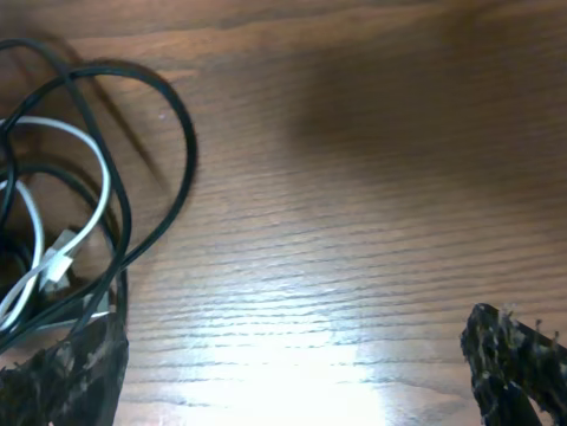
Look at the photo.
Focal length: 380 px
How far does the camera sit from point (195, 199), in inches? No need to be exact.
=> 8in
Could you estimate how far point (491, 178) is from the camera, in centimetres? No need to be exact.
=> 18cm
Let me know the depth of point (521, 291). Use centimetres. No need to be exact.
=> 18cm
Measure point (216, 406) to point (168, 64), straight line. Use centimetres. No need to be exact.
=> 18cm
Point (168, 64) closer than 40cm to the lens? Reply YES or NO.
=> YES
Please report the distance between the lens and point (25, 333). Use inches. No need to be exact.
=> 8in
